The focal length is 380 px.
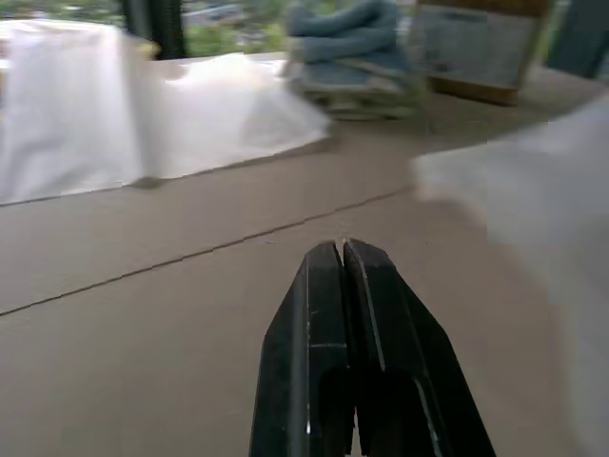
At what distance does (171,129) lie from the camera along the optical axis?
0.893 feet

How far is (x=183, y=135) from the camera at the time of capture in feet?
0.889

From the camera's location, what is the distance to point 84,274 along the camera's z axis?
0.171 meters

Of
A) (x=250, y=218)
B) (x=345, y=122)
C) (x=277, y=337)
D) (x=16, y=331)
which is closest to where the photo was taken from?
(x=277, y=337)

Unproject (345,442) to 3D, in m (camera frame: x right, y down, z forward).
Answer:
(0.006, 0.033, 0.059)

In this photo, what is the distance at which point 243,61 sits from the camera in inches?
15.86

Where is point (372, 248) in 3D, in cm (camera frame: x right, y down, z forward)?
(1.5, 0.4, 8.4)

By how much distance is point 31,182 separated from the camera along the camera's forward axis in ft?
0.724

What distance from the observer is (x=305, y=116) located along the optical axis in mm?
314

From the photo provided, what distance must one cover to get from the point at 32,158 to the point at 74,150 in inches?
0.95

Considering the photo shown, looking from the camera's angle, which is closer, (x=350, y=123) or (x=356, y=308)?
(x=356, y=308)

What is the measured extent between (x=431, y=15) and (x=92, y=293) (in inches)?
16.98

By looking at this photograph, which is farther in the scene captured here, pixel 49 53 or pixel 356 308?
pixel 49 53

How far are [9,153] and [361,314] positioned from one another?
0.856 ft

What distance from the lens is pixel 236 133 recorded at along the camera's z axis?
0.285m

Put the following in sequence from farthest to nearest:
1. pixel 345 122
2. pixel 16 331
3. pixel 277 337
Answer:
1. pixel 345 122
2. pixel 16 331
3. pixel 277 337

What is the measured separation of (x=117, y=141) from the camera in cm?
24.4

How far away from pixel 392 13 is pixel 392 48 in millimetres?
28

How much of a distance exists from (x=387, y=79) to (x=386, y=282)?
0.990ft

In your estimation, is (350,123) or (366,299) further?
(350,123)

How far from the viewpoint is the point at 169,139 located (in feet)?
0.864

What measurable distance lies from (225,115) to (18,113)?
5.39 inches

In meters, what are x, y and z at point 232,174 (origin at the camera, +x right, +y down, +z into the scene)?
(-0.048, -0.037, 0.253)
